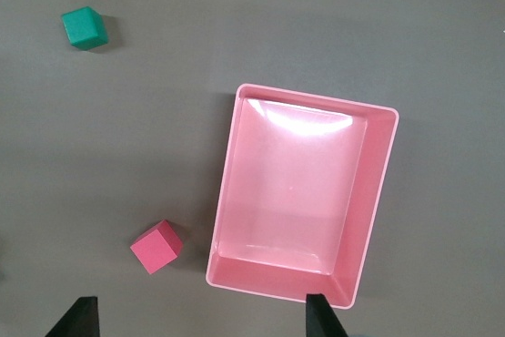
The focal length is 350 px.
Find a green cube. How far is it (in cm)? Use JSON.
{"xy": [83, 23], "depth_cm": 56.1}
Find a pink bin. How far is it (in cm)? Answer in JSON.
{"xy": [308, 155], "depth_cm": 61.8}
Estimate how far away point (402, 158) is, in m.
0.611
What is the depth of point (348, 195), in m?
0.625
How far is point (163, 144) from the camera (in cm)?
63.3
